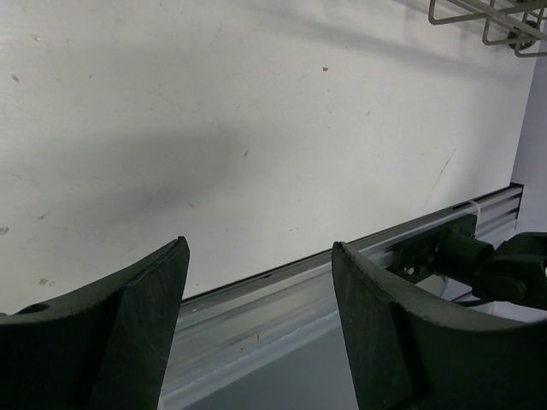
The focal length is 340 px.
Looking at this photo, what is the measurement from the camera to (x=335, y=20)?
28.3 cm

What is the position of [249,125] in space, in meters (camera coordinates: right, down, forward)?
(-0.017, -0.063, 0.262)

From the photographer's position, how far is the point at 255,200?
28.3cm

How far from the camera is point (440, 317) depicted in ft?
0.221

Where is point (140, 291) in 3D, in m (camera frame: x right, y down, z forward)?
(-0.038, 0.025, 0.097)

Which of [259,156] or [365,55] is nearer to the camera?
[259,156]

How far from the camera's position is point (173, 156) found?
23.3 centimetres

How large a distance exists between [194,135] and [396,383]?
8.07 inches

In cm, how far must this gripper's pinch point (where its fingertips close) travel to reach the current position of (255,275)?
16.2

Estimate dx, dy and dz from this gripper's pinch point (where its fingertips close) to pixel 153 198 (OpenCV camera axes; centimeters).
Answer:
(-7.7, -2.4, 8.3)

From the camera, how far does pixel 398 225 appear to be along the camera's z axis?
419 millimetres

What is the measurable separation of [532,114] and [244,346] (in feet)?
2.069

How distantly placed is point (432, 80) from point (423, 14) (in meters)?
0.071

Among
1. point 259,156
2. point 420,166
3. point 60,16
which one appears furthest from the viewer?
point 420,166

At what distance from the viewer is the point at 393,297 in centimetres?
8.4

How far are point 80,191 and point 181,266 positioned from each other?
0.109 m

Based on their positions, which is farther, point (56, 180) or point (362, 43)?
point (362, 43)

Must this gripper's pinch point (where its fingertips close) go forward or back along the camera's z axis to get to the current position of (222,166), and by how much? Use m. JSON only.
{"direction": "forward", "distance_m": 0.108}

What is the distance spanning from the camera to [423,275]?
459 mm

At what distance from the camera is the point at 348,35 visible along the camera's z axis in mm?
295

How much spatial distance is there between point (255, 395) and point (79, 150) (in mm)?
287

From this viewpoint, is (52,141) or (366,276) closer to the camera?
(366,276)

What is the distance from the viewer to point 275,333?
33.6cm

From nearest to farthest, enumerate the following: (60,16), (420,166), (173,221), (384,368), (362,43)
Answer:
(384,368) → (60,16) → (173,221) → (362,43) → (420,166)

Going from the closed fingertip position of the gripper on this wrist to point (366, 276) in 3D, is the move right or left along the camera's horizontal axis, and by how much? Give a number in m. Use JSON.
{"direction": "right", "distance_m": 0.034}

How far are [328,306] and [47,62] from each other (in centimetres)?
33.0

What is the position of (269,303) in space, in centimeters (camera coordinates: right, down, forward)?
(-0.2, 9.3, 32.1)
